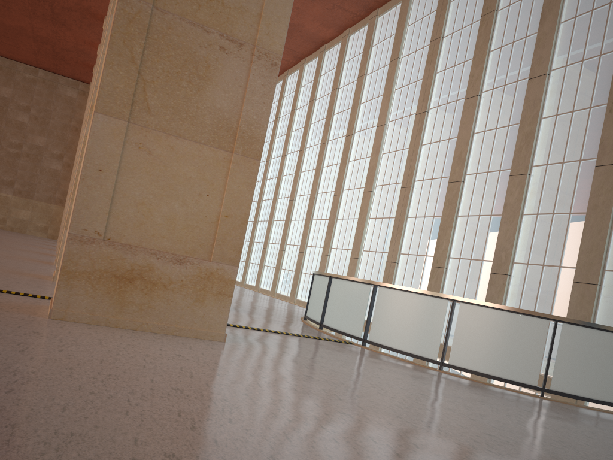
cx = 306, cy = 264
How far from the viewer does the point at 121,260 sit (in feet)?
30.1

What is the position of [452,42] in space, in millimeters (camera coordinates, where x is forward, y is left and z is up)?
(23524, -6473, 9850)

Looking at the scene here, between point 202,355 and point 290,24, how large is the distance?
102ft

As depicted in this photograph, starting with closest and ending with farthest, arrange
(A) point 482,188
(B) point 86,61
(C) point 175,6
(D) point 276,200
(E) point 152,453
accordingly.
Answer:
1. (E) point 152,453
2. (C) point 175,6
3. (A) point 482,188
4. (D) point 276,200
5. (B) point 86,61

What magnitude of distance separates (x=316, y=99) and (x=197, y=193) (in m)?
28.4

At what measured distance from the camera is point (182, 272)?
9.64 meters

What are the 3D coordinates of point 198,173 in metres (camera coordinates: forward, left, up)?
(9.68, 1.97, 1.67)

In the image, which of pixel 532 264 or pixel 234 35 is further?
pixel 532 264

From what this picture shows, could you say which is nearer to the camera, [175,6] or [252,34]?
[175,6]

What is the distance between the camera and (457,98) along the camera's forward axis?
73.6 ft

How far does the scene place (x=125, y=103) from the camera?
29.7 ft

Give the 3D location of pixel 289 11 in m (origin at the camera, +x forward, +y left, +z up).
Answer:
(10.18, 0.33, 4.86)

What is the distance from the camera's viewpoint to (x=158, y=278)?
9469 millimetres

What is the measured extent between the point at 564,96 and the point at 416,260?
27.8 ft

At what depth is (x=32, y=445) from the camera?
3.69 meters

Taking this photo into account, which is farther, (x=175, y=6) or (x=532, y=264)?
(x=532, y=264)

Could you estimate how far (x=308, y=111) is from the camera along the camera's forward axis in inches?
1441

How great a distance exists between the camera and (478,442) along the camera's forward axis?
630cm

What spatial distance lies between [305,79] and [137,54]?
3137 cm

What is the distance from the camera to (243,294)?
88.4ft

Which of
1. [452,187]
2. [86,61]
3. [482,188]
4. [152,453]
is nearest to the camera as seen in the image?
[152,453]

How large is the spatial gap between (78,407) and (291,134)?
3602 cm

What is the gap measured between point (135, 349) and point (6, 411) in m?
3.47
